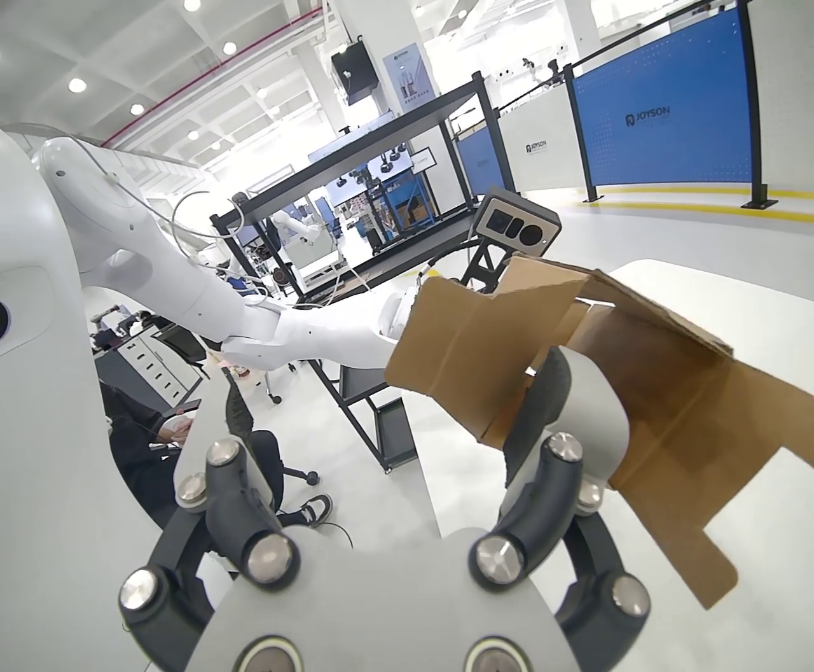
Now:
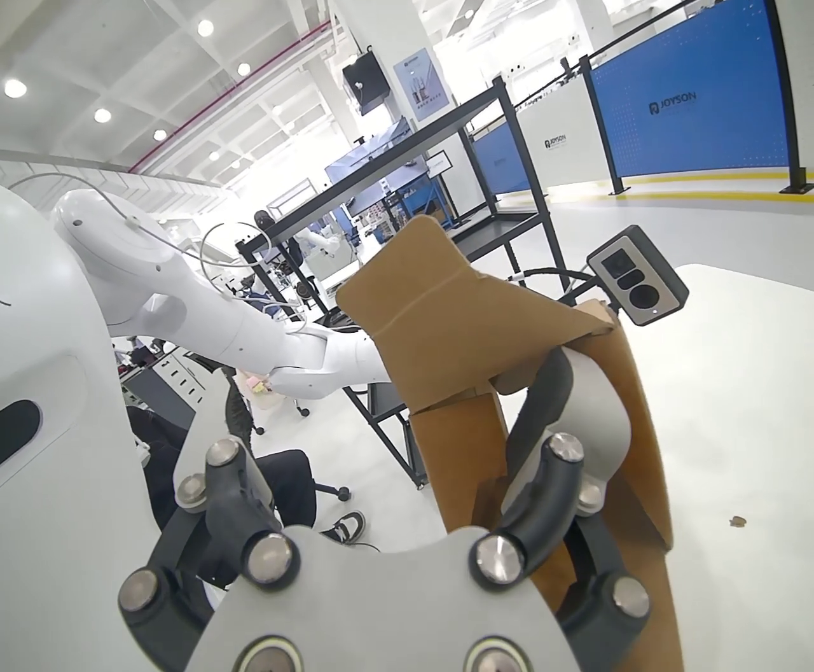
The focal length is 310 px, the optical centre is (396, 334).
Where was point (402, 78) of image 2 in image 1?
[391, 71]
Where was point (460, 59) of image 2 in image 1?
[450, 58]
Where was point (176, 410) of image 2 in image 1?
[140, 391]
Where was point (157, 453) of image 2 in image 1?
[120, 428]
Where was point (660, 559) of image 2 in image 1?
hidden
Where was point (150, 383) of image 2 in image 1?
[114, 364]
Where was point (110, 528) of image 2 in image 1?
[67, 446]
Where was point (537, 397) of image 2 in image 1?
on the gripper
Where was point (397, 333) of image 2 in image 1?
moved
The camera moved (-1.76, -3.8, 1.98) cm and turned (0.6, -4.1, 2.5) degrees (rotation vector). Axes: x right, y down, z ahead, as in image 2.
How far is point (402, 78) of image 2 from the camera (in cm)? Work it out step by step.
Same point in image 1: (391, 71)
Lens distortion: too large to triangulate
Depth by eye ≈ 274.7 cm
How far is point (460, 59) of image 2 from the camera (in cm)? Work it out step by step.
Same point in image 1: (450, 58)
Lens distortion: too large to triangulate
Depth by eye ≈ 397.9 cm
